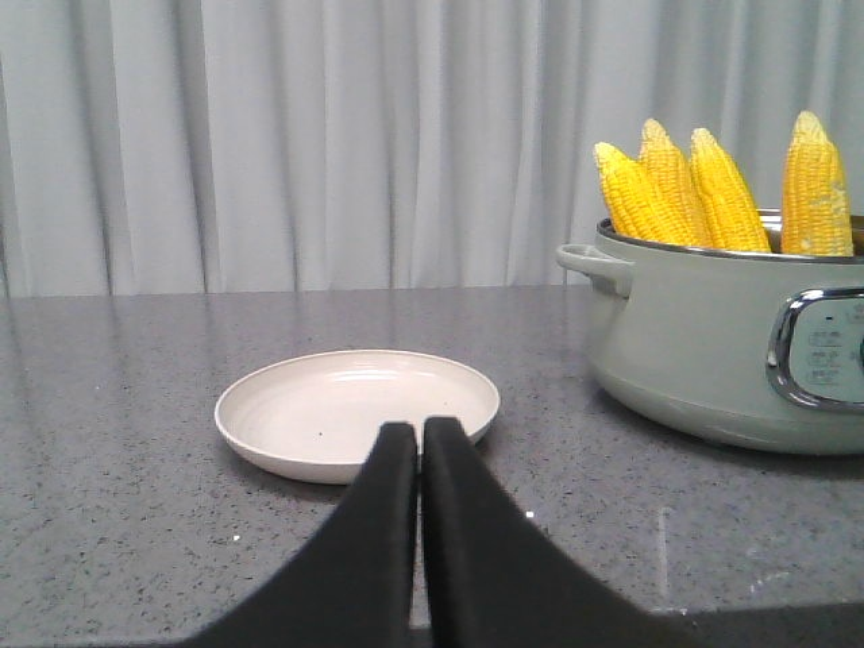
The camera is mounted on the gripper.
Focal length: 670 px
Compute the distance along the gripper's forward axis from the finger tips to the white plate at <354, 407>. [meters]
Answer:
0.327 m
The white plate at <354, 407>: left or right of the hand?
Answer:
left
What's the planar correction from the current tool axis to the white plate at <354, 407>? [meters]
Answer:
left by 0.041 m, then down by 0.186 m
